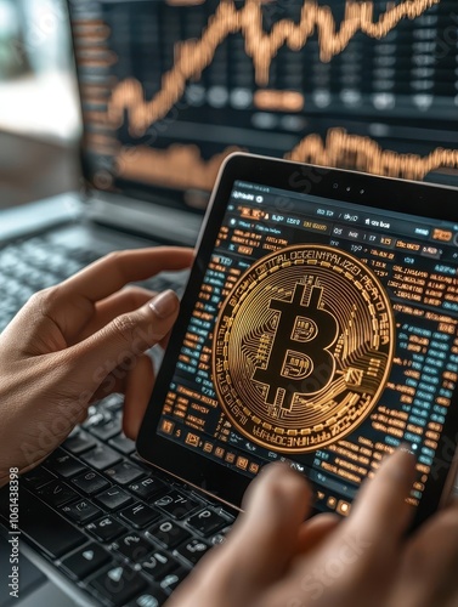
**Question:** length the keyboard key near (85, 561) please
(Unit: millimetres) No need to be exact.
**Answer:** 15 mm.

